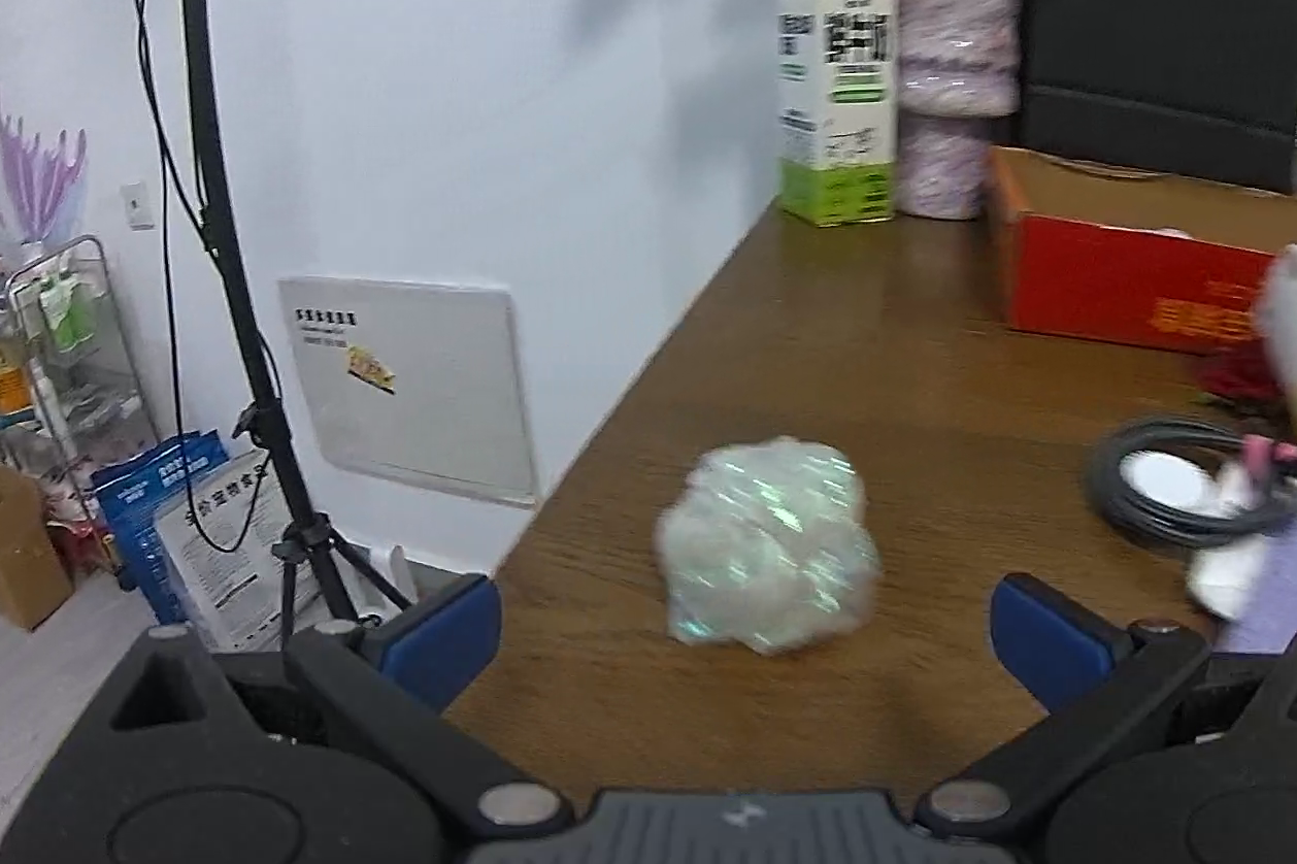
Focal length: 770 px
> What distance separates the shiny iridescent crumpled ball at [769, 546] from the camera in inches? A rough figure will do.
8
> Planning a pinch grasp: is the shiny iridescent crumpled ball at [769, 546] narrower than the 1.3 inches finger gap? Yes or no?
No.
